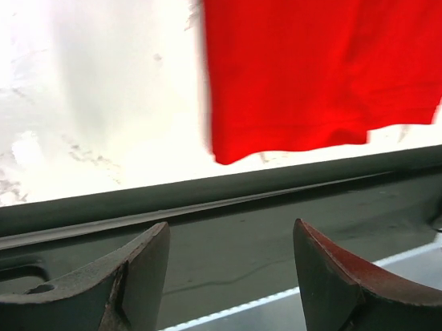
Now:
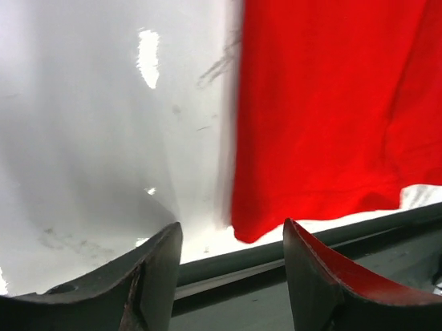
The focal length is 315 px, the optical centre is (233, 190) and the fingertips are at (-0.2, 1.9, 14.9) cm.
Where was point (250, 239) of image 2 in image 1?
[226, 161]
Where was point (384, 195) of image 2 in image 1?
[352, 131]
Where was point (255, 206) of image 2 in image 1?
[229, 136]
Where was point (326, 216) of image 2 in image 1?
[295, 148]
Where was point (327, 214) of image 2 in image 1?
[297, 146]
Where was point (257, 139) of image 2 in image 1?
[224, 79]
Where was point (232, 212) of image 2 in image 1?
[211, 140]
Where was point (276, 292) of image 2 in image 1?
[262, 217]
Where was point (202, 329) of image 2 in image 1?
[196, 241]
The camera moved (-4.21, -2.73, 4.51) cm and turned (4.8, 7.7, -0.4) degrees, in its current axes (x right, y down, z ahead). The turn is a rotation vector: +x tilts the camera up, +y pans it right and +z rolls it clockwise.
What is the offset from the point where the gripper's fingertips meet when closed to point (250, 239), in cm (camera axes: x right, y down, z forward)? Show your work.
In image 1: (226, 161)
Lens distortion: small
Corrected for the turn = (226, 161) rotated by (-4.8, -7.7, 0.4) degrees = (183, 187)
Shift in x = 183 - 250 = -67 px
Pixels from centre = 183 - 233 = -50 px
Depth = (focal length * move right - pixels from centre * move ahead) / shift = (315 * (-4.21) - (-50) * 4.51) / (-67) = (-1326.15 - (-225.5)) / (-67) = -1100.65 / (-67) = 16.4 cm
Right of the camera = (x - centre x) * depth / focal length = (250 - 233) * 16.4 / 315 = 0.9 cm
Down from the camera = (y - centre y) * depth / focal length = (239 - 190) * 16.4 / 315 = 2.6 cm
From the fingertips = (right, down, depth) - fingertips = (0.9, 2.6, 16.4) - (-0.2, 1.9, 14.9) = (1.1, 0.7, 1.5) cm
Is that point where the fingertips would close? maybe
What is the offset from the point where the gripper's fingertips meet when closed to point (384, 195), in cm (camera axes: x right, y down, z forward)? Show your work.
In image 1: (352, 131)
Lens distortion: small
Corrected for the turn = (352, 131) rotated by (-4.8, -7.7, 0.4) degrees = (305, 160)
Shift in x = 305 - 384 = -79 px
Pixels from centre = 305 - 233 = 72 px
Depth = (focal length * move right - pixels from centre * move ahead) / shift = (315 * (-4.21) - 72 * 4.51) / (-79) = (-1326.15 - 324.72) / (-79) = -1650.87 / (-79) = 20.9 cm
Right of the camera = (x - centre x) * depth / focal length = (384 - 233) * 20.9 / 315 = 10.0 cm
Down from the camera = (y - centre y) * depth / focal length = (195 - 190) * 20.9 / 315 = 0.3 cm
From the fingertips = (right, down, depth) - fingertips = (10.0, 0.3, 20.9) - (-0.2, 1.9, 14.9) = (10.2, -1.6, 6.0) cm
Is that point where the fingertips would close? no
